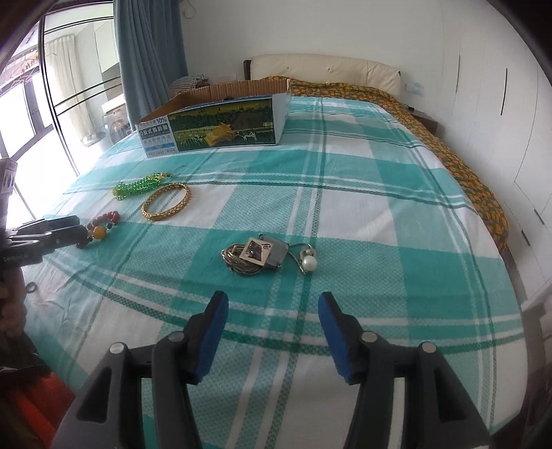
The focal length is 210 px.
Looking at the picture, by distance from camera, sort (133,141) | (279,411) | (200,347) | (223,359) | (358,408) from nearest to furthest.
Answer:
(358,408) → (200,347) → (279,411) → (223,359) → (133,141)

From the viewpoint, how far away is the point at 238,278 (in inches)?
6.28

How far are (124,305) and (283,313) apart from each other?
0.446ft

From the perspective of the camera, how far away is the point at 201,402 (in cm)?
9.7

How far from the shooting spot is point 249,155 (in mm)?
304

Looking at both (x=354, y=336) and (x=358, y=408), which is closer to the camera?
(x=358, y=408)

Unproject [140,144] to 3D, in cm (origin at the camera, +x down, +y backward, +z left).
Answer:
(-24.9, -44.3, 34.9)

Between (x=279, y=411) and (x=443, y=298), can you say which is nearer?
(x=279, y=411)

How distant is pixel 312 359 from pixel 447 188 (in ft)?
0.94

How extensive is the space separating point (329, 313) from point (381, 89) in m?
2.54

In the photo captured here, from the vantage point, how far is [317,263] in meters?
0.16

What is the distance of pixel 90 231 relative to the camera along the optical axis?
20.7cm

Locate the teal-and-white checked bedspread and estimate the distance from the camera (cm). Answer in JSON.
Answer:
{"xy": [362, 193], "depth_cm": 21.9}

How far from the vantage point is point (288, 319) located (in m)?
0.13

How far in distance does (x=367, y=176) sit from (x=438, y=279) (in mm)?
157

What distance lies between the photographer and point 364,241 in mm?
174

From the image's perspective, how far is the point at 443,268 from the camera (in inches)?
5.60

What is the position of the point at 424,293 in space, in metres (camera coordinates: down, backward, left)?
(0.043, -0.131, -0.120)
